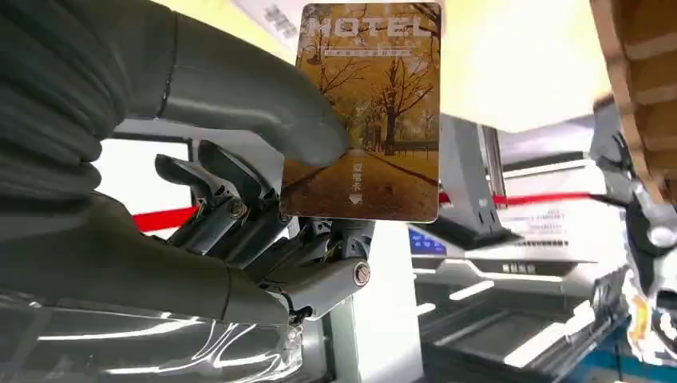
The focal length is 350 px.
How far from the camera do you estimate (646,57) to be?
9.8 centimetres

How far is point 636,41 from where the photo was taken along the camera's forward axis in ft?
0.290

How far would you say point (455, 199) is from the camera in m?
1.456

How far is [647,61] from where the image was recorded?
0.323ft
